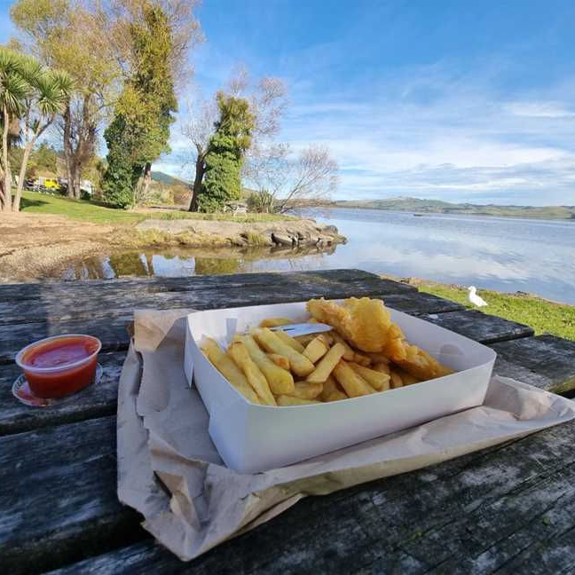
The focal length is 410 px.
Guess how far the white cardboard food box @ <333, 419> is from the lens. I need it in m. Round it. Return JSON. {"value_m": 0.25}
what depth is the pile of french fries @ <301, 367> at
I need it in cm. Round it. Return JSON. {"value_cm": 29}
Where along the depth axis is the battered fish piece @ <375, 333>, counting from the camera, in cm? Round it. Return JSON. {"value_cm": 31}
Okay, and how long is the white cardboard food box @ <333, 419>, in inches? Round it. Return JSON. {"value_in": 7}
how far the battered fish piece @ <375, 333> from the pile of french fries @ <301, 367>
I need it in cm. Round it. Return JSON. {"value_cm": 7}
